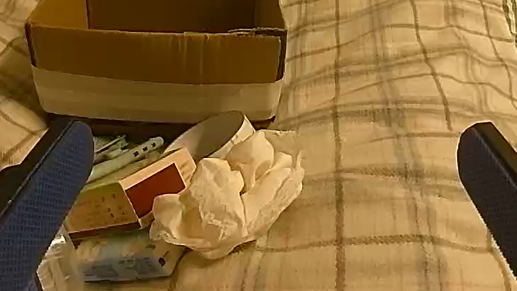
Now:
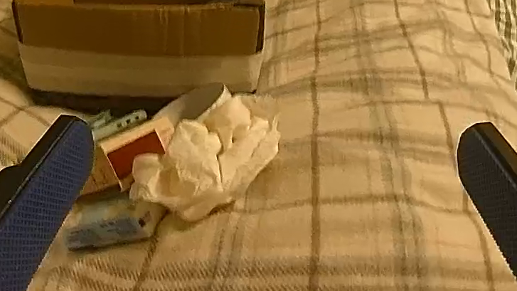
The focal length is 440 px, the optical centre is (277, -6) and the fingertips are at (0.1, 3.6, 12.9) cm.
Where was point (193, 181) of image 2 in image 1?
[217, 225]
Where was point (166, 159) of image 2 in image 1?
[187, 198]
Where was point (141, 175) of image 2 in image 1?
[162, 216]
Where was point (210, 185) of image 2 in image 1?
[235, 229]
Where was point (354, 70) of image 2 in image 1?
[376, 99]
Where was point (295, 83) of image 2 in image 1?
[316, 112]
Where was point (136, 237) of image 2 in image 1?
[156, 276]
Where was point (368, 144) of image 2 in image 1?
[392, 181]
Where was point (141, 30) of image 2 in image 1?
[158, 55]
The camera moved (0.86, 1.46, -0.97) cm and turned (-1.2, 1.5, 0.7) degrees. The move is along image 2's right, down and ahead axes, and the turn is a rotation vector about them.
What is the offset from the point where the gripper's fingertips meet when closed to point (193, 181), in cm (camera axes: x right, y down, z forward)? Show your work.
Same point in image 1: (217, 225)
Lens distortion: too large to triangulate
Depth by eye ≈ 19.9 cm
Right of the camera ≈ -4.1 cm
Down from the camera ≈ 9.1 cm
From the fingertips = (right, down, depth) - fingertips = (-4.1, 9.1, 19.9) - (0.1, 3.6, 12.9) = (-4.2, 5.5, 7.0) cm
Is that point where the fingertips would close? no
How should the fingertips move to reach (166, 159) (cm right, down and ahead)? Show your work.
Same point in image 1: (187, 198)
Lens distortion: too large to triangulate
Depth by eye ≈ 21.4 cm
Right of the camera ≈ -5.9 cm
Down from the camera ≈ 8.6 cm
From the fingertips = (right, down, depth) - fingertips = (-5.9, 8.6, 21.4) - (0.1, 3.6, 12.9) = (-6.0, 5.0, 8.5) cm
Is that point where the fingertips would close? no
